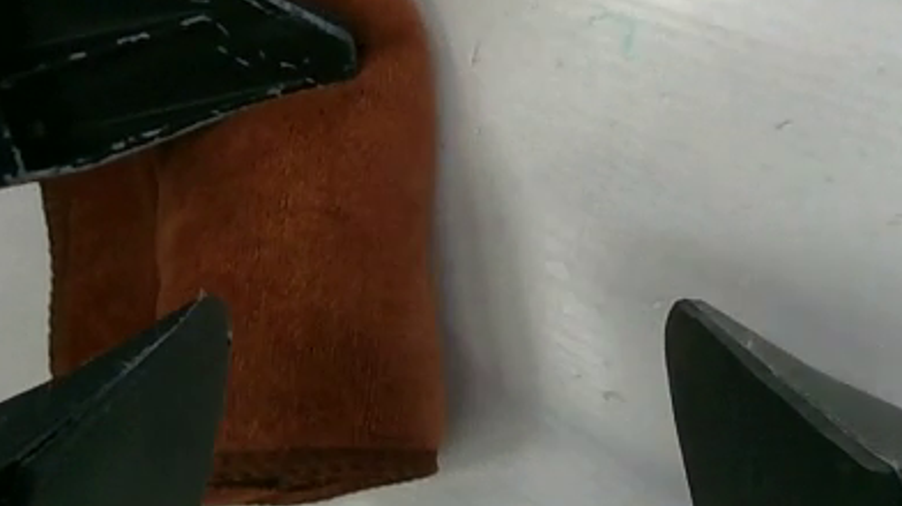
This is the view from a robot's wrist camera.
The brown cloth at 288,210: how far in front of the fingers, along the direction the hand points?
A: 5 centimeters B: 7 centimeters C: 11 centimeters D: 16 centimeters
Answer: A: 5 centimeters
Tell me the sideways distance I'd have to cover to line up with the brown cloth at 288,210.
A: left: 4 centimeters B: right: 4 centimeters
Answer: A: left: 4 centimeters
